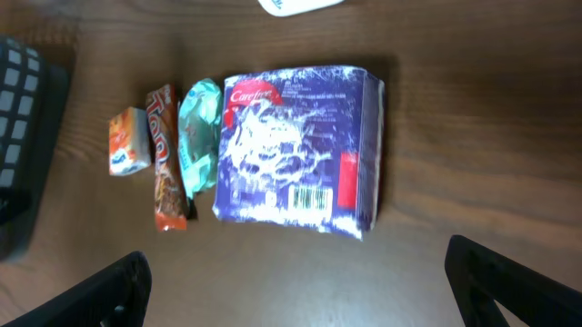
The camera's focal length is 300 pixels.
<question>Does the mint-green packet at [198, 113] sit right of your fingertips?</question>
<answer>no</answer>
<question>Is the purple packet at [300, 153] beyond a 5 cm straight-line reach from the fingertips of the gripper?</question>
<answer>yes</answer>
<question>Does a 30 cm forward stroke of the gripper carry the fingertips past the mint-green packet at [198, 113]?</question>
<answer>yes</answer>
